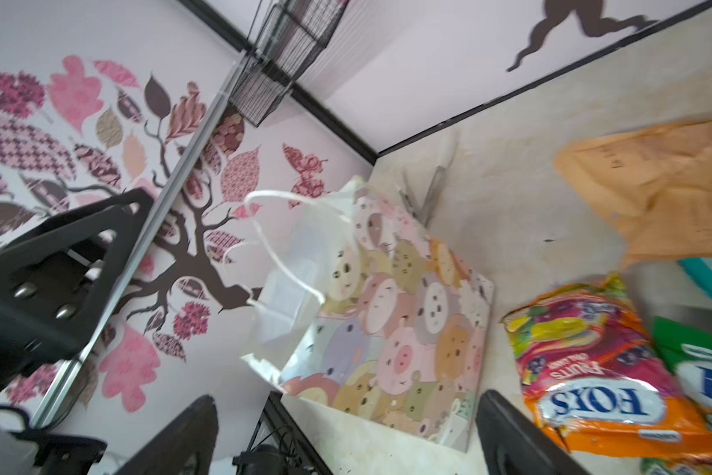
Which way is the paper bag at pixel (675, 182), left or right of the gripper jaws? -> Right.
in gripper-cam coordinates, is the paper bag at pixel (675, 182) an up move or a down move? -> Up.
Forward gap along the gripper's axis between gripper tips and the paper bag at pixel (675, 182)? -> 17.9 cm.
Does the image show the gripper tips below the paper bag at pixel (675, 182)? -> Yes.
